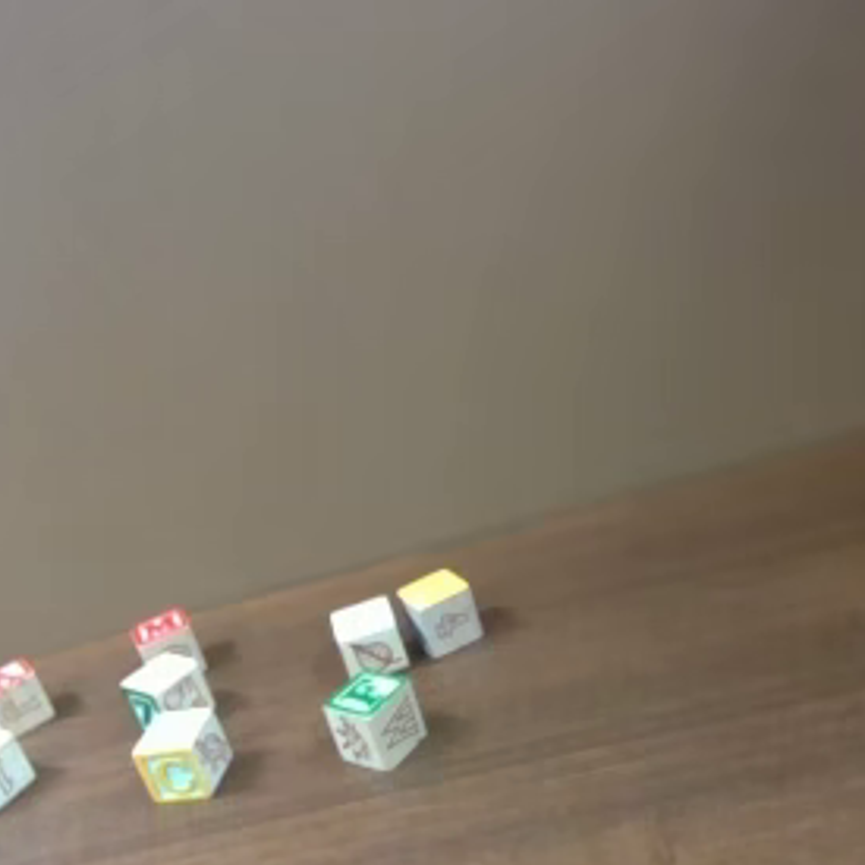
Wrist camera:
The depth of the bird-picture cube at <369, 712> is 17 inches.
